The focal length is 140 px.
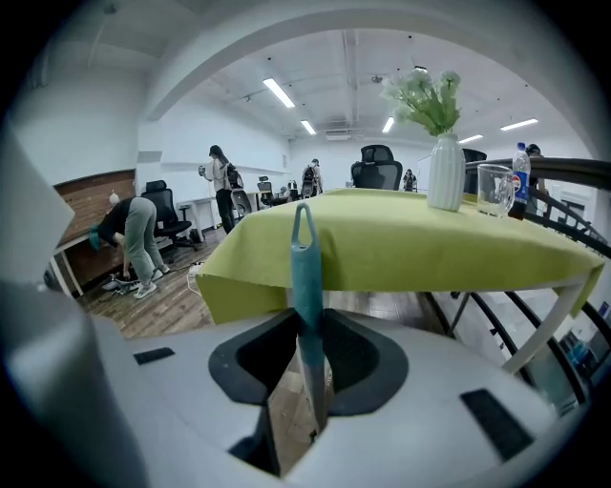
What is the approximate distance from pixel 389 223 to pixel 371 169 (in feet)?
4.335

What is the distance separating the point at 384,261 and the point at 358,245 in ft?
0.071

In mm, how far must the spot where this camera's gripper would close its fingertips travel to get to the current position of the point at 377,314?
978

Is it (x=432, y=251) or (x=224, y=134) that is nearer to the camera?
(x=432, y=251)

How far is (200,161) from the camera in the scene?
228.8cm

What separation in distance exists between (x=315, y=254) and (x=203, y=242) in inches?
113.86

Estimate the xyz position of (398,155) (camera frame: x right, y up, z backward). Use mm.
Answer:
(3248, 3114, -4427)

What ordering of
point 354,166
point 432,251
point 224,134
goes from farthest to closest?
point 224,134, point 354,166, point 432,251

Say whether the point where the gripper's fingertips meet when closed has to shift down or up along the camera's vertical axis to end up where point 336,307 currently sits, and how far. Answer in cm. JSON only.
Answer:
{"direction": "down", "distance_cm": 41.9}

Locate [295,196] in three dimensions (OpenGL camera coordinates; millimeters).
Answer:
(-602, 1681, -5496)

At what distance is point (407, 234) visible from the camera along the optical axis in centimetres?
9.0

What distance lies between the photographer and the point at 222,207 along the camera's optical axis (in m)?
2.178

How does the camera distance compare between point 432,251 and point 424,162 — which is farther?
point 424,162

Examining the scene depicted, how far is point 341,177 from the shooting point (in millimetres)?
5261

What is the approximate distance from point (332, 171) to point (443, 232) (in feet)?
19.390

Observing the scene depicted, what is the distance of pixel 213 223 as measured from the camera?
2968mm

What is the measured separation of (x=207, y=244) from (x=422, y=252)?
2753mm

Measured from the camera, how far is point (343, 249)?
0.330 ft

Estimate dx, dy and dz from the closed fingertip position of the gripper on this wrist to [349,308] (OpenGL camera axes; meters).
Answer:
(0.276, -0.422, -0.815)

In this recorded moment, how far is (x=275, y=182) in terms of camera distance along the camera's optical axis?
516.7cm

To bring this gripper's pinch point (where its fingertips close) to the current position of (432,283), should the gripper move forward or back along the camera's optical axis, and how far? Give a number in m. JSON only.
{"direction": "back", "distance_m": 0.021}

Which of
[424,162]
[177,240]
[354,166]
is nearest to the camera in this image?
[354,166]

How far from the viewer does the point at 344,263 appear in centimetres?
10.0

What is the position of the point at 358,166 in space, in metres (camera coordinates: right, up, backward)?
(0.449, 0.694, -1.241)

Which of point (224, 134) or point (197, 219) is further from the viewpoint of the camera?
point (224, 134)

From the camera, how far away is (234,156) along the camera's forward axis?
3.093 meters
